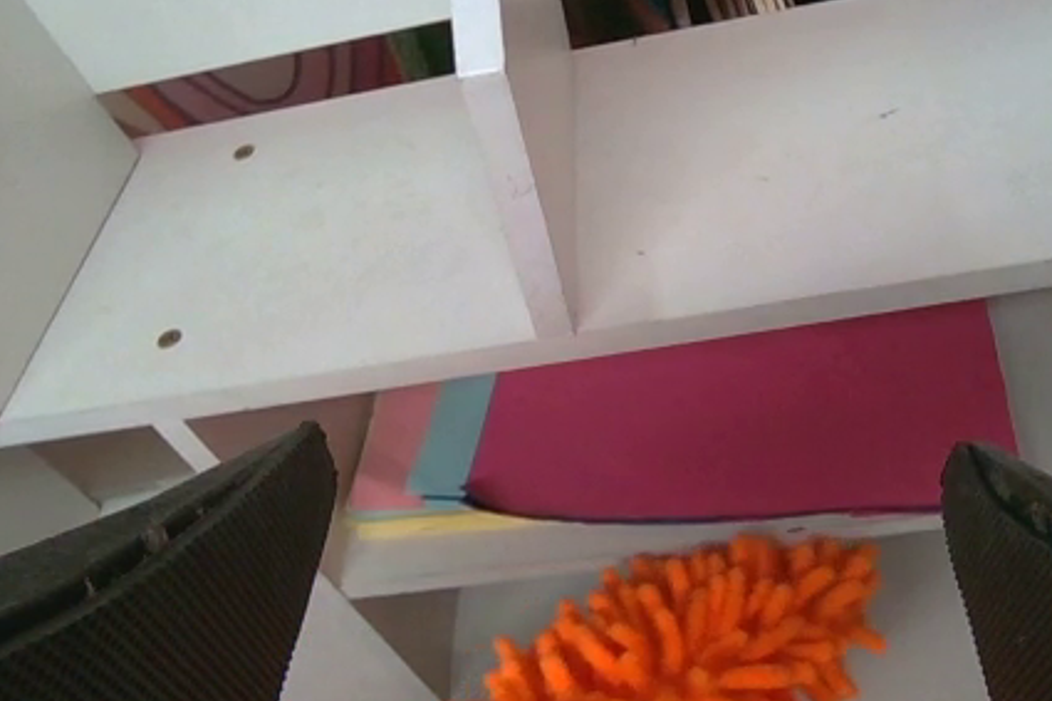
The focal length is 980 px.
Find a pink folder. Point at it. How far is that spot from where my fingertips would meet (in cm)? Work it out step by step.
Where the fingertips would meet: pixel (635, 456), depth ~ 14.9 cm
Pink folder: pixel (823, 417), depth ~ 38.4 cm
Forward = object depth - fingertip depth = 38.4 - 14.9 = 23.5 cm
Right of the fingertips ~ 7.1 cm
Down from the fingertips ~ 1.2 cm
Total distance = sqrt(forward**2 + right**2 + down**2) = sqrt(23.5**2 + 7.1**2 + 1.2**2) = 24.6 cm
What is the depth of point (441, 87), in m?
0.38
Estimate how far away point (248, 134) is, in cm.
38.2
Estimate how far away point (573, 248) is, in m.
0.29
